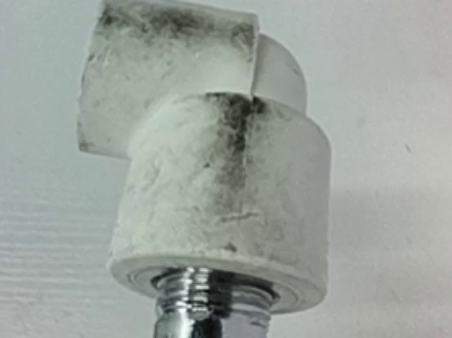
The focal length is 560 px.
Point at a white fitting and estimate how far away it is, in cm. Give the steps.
Position in the image: (194, 96)
Edge pixels: (81, 148), (330, 154)
Size in the image = sqrt((330 - 81)^2 + (154 - 148)^2) = 249 px
Actual size ≈ 4.4 cm
Distance = focal length * actual size / size in the image = 560 * 4.4 / 249 = 9.9 cm
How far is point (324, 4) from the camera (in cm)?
37.8
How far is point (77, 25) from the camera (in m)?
0.370
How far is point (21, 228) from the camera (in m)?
0.298
